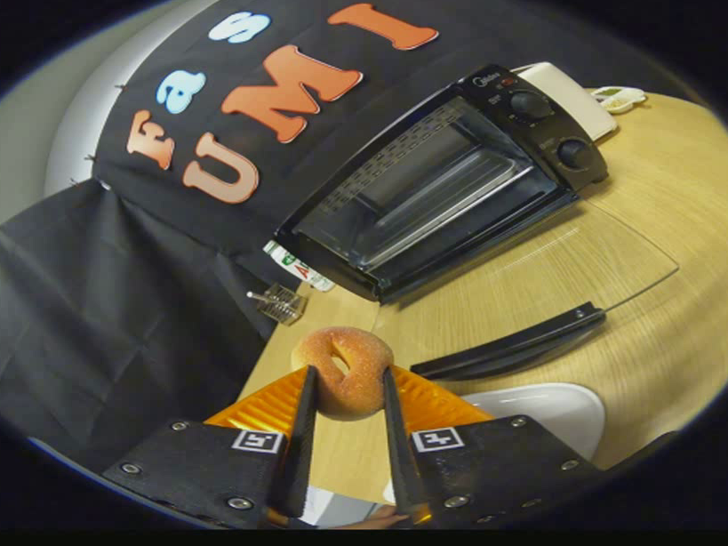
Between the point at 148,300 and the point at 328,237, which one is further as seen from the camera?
the point at 148,300

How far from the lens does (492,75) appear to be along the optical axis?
0.167 metres

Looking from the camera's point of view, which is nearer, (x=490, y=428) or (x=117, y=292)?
(x=490, y=428)

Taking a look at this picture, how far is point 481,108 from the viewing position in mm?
201

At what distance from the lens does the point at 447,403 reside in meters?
0.098

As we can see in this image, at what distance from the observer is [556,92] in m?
0.233

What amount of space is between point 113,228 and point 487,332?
140.9 cm

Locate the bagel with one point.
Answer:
(343, 371)

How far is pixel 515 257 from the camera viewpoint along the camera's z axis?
0.872 feet

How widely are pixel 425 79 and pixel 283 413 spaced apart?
836 mm

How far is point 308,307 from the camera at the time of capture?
75.9 cm

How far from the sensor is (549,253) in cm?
23.1

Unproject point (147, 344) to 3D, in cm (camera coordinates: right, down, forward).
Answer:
(-79.9, 31.0, 82.6)

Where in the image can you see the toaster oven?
[440, 181]

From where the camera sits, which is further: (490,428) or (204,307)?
(204,307)

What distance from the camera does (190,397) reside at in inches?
33.66

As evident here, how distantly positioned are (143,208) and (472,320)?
1518mm

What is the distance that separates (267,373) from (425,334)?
48.9cm

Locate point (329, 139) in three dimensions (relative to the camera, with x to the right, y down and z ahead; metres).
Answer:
(-0.099, -0.459, 0.780)
